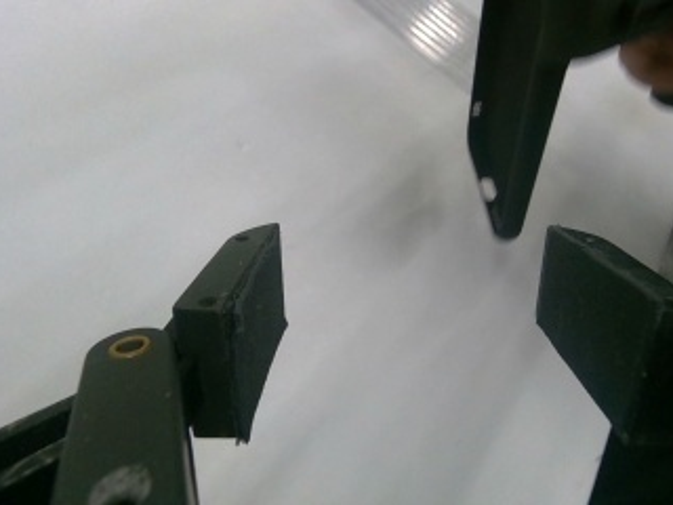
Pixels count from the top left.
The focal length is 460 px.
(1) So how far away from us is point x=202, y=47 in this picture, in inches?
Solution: 10.8 inches.
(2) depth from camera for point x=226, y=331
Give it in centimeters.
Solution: 7.2 centimeters.
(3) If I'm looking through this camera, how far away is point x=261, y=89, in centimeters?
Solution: 27.3 centimeters.
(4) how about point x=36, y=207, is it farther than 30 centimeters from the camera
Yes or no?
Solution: No.
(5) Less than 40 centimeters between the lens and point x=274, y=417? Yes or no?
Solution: Yes.
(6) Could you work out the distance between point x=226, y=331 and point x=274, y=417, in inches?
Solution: 5.1 inches.
